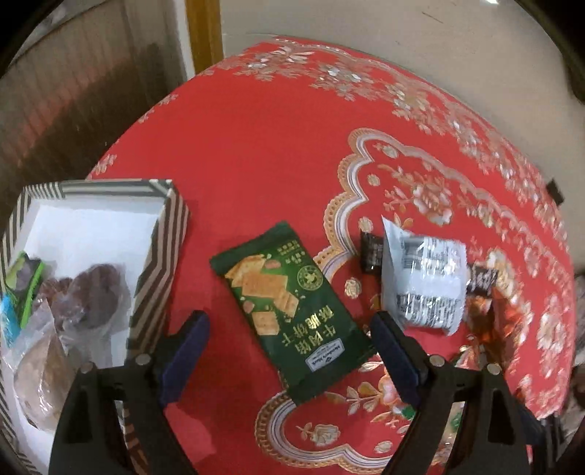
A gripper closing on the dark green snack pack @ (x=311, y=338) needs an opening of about 4.6 cm.
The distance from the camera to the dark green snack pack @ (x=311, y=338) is 10.7 cm.
